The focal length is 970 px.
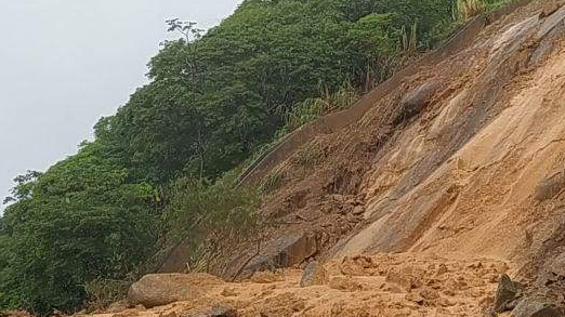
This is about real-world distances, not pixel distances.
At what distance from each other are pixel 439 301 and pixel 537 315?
2.77m

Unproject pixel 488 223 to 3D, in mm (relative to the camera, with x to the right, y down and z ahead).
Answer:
(3818, 1203, 17728)

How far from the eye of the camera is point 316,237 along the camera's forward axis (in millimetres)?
22647

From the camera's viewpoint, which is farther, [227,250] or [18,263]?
[18,263]

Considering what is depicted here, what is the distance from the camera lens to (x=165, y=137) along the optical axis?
33933 mm

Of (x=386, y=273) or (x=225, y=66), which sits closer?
(x=386, y=273)

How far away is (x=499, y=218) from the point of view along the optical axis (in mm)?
17611

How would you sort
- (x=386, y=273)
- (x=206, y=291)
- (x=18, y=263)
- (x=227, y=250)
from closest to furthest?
(x=386, y=273), (x=206, y=291), (x=227, y=250), (x=18, y=263)

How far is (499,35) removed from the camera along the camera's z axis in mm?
26986

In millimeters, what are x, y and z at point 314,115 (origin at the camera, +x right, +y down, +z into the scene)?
(1007, -1331, 30224)

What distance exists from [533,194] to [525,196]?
0.24 metres

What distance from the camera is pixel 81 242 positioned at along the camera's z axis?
2643cm

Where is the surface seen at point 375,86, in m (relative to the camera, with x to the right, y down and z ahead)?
(2.96, -2.31, 31.00)

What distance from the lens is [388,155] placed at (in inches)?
974

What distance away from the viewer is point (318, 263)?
66.7 ft

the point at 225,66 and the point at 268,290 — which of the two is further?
the point at 225,66

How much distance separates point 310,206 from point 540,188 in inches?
328

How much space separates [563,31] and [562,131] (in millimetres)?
5064

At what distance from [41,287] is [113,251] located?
242cm

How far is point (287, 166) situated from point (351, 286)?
12018 mm

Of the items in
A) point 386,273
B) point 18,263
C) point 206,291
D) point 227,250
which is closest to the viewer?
point 386,273

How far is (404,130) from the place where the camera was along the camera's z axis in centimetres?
2533

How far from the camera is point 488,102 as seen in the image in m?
22.9
